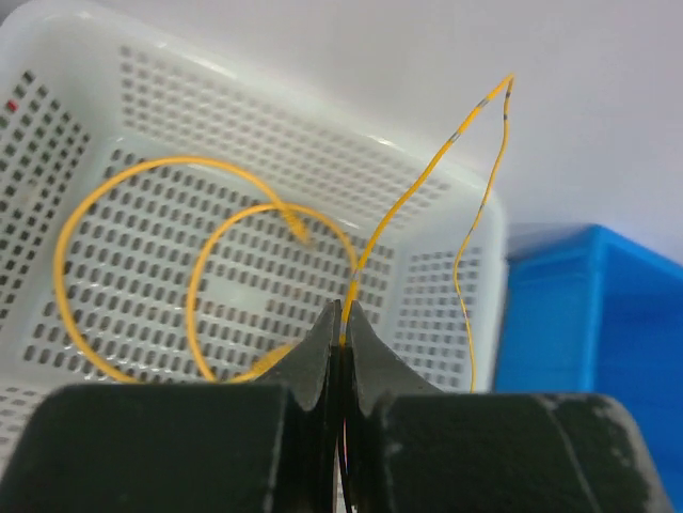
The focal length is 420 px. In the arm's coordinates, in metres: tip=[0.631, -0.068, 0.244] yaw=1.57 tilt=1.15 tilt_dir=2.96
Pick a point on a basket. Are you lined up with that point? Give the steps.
Basket: pixel (108, 93)
Where the gripper would land if it went straight down: (252, 339)
Offset right in the picture ≈ -0.117 m
Offset up in the picture ≈ 0.166 m
Picture right, in the arm's axes = (cos(yaw), sin(yaw)) = (cos(1.57), sin(1.57)) = (0.001, 1.000)
Picture up, in the arm's axes = (-sin(yaw), cos(yaw)) = (-1.000, 0.001)
Move = offset right × picture right + offset up × picture up = -0.117 × (0.001, 1.000) + 0.166 × (-1.000, 0.001) = (-0.166, -0.117) m
Target = tip + move = (0.631, -0.068) + (-0.166, -0.117) = (0.465, -0.185) m
Length of the move = √((-0.166)² + (-0.117)²) = 0.203 m
Lined up (within 0.02 m)? 0.203 ≥ 0.02, so no
